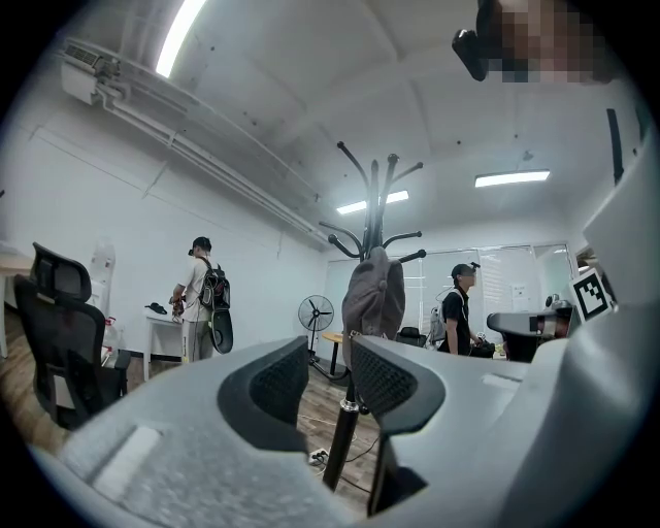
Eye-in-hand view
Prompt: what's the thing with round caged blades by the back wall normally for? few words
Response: blowing air to cool people

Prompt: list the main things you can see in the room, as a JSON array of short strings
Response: ["coat rack", "hanging cap", "people", "backpack", "office chair", "standing fan", "tables", "ceiling lights", "pipes", "gripper jaws"]

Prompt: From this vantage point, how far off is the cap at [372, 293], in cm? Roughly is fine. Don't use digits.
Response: Twenty-six centimetres

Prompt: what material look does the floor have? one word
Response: wood

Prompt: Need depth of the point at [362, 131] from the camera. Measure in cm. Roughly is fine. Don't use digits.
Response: Two hundred nine centimetres

